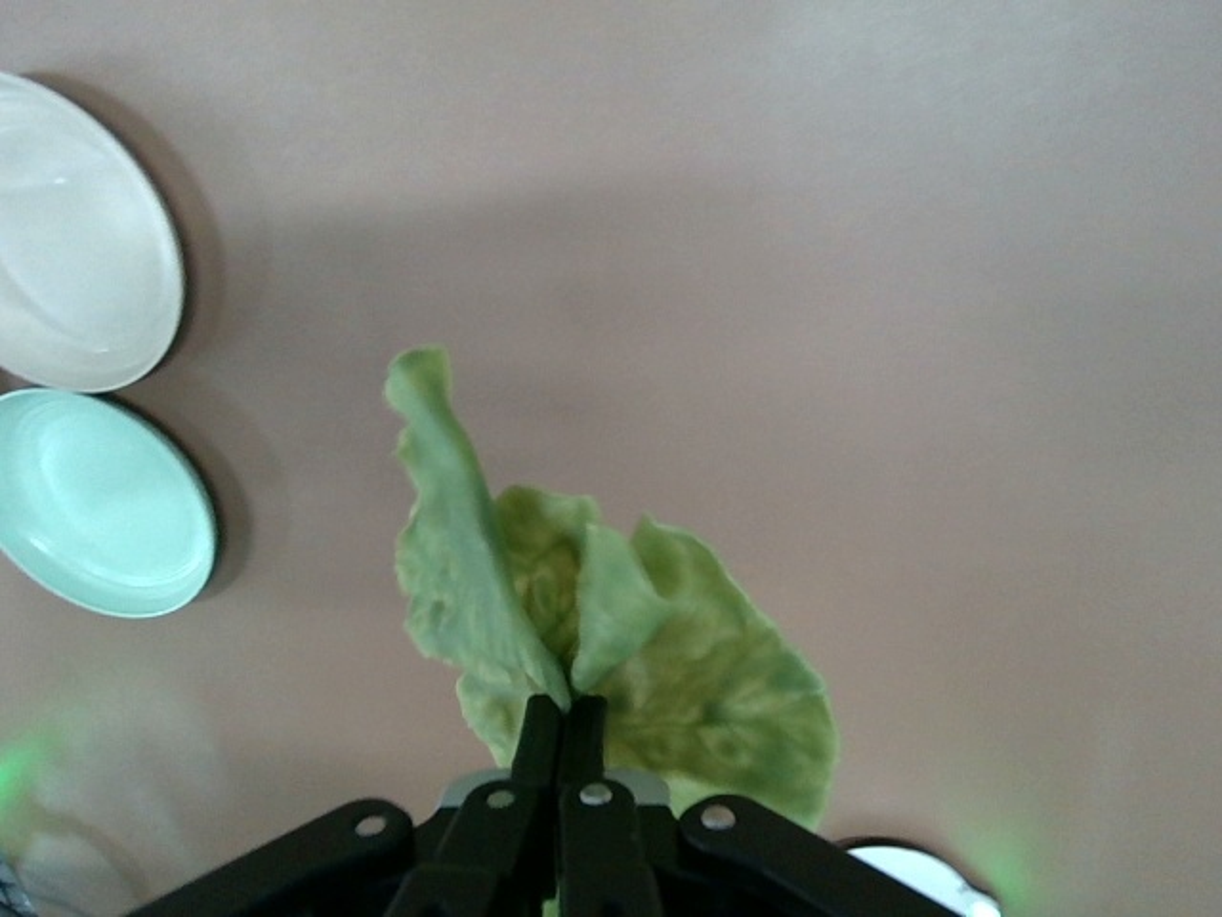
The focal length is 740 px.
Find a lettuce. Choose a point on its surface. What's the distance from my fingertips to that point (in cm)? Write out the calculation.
Where the fingertips would meet: pixel (566, 730), depth ≈ 16.4 cm
Lettuce: pixel (611, 631), depth ≈ 14.6 cm
Ahead = object depth - fingertip depth = 14.6 - 16.4 = -1.8 cm
Right of the fingertips ≈ 1.0 cm
Down from the fingertips ≈ -2.6 cm
Total distance = √(ahead² + right² + down²) = √((-1.8)² + 1.0² + (-2.6)²) = 3.3 cm
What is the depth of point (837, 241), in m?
0.423
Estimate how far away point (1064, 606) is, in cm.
50.3
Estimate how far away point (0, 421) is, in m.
0.530
